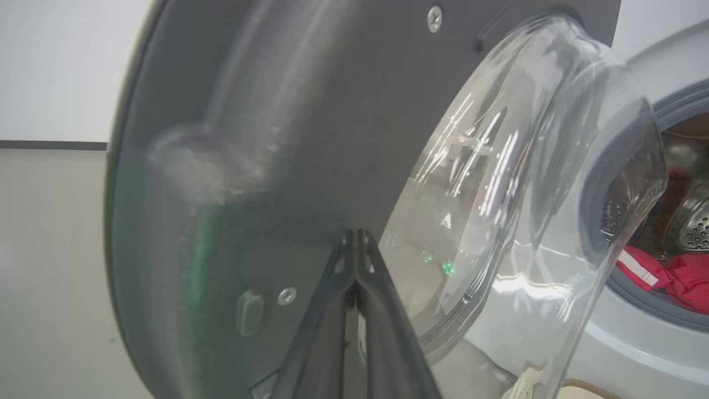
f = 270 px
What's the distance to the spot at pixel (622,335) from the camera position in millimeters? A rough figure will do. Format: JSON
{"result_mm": 423}
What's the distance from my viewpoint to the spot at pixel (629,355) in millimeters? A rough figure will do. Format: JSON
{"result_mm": 416}
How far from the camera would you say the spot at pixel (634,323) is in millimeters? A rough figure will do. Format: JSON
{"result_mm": 408}
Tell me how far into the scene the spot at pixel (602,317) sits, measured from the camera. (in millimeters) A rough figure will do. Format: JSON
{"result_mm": 435}
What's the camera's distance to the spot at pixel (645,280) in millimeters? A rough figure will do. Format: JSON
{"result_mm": 395}
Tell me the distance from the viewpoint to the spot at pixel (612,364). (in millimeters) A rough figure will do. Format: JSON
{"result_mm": 435}
